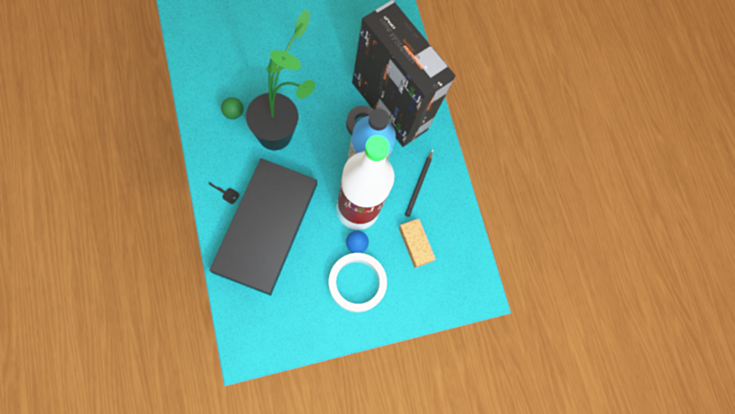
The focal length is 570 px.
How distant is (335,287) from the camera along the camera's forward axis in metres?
0.950

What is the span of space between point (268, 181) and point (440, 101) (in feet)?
1.053

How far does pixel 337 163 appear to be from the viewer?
3.400 feet

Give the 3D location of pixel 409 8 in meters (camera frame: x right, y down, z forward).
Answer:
(0.085, -0.398, 1.141)

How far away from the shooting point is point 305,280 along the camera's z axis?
973 millimetres

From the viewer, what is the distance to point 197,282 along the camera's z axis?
183.1 centimetres

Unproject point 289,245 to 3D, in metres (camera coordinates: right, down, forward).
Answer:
(-0.131, 0.064, 0.951)

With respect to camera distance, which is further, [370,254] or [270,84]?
[370,254]

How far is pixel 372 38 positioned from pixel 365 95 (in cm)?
18.0

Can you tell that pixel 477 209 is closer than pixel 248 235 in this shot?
No

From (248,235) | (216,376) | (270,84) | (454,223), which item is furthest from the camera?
(216,376)

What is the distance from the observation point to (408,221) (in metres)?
1.020

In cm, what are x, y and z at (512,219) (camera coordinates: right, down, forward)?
(51.1, 4.5, 200.0)

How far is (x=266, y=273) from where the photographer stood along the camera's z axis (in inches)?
36.79

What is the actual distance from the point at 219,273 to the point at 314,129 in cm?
31.6

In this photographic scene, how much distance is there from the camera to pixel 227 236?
94.5cm

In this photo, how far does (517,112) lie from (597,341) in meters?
0.860

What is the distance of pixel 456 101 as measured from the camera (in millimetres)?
2104

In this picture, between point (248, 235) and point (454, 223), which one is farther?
point (454, 223)

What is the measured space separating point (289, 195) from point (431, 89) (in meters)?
0.303

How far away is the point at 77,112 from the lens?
1943 millimetres

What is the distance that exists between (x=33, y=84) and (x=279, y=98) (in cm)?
142.2

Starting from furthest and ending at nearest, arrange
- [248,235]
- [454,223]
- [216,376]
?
[216,376], [454,223], [248,235]
